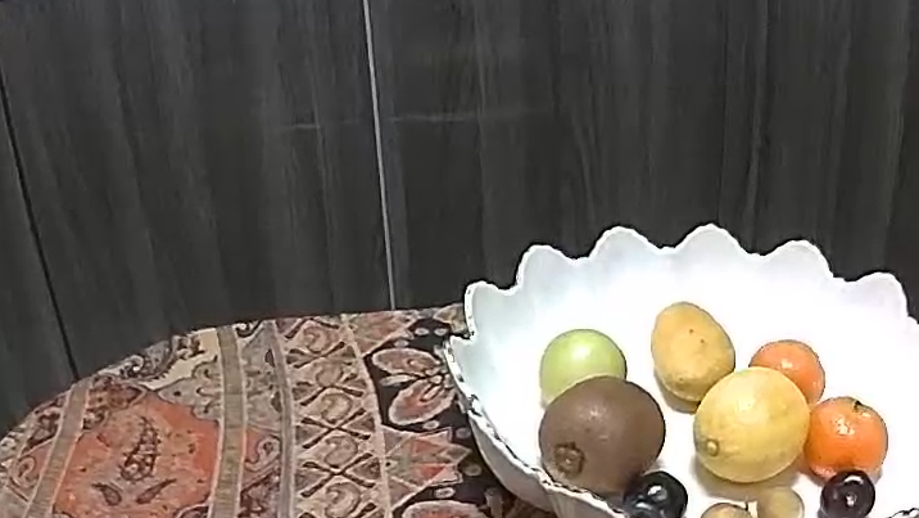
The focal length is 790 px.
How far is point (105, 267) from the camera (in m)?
0.86
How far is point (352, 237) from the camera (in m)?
0.86
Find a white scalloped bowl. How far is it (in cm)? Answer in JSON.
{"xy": [891, 361], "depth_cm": 37.5}
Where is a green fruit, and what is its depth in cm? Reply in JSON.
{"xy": [576, 355], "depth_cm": 39.6}
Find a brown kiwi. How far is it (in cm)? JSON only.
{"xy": [606, 431], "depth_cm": 34.2}
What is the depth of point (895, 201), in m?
0.57
